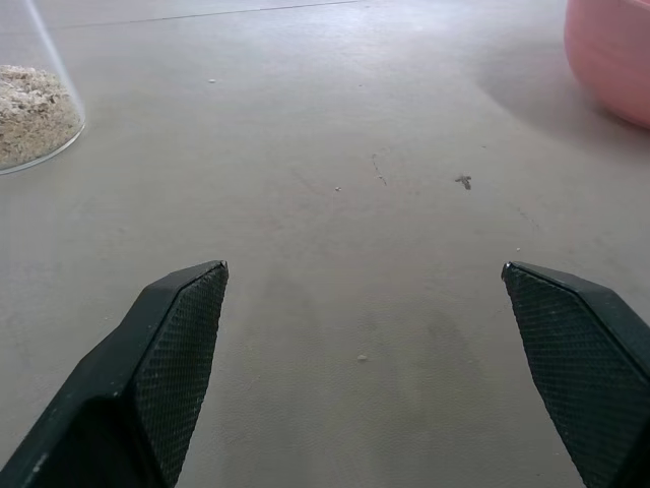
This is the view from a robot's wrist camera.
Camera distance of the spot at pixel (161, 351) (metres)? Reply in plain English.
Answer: Maybe 0.065 m.
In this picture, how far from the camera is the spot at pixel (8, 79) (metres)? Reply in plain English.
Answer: I'd estimate 0.173 m.
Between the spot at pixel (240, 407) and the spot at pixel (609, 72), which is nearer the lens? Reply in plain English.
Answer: the spot at pixel (240, 407)
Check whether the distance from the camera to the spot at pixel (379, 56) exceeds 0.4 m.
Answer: no
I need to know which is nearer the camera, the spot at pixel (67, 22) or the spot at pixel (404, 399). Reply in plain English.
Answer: That's the spot at pixel (404, 399).
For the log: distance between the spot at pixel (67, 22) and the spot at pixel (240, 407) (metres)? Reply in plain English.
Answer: 0.262 m
